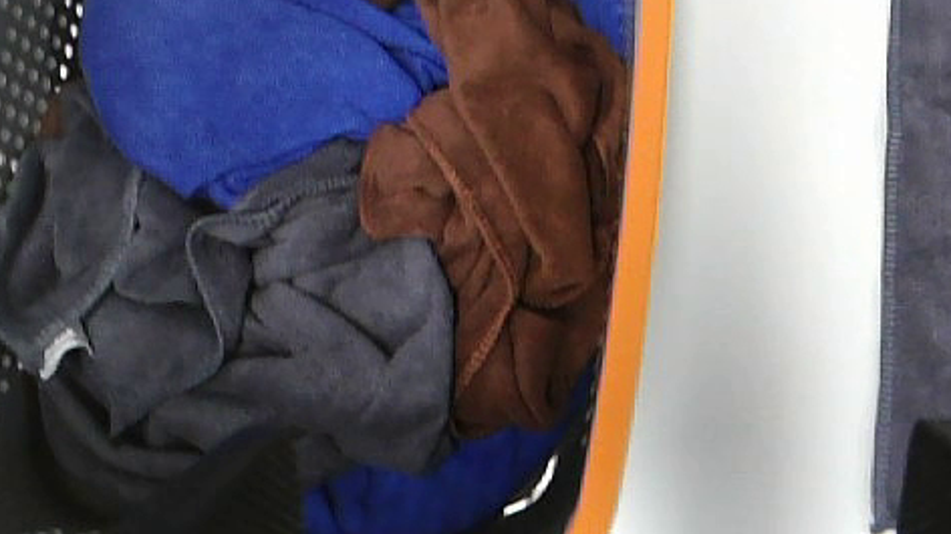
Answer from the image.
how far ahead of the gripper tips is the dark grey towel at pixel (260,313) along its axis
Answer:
The dark grey towel at pixel (260,313) is 256 millimetres ahead.
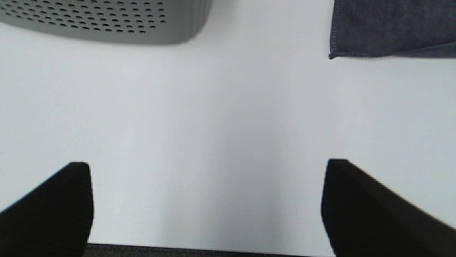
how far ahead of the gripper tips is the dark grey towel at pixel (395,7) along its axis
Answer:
The dark grey towel at pixel (395,7) is 308 millimetres ahead.
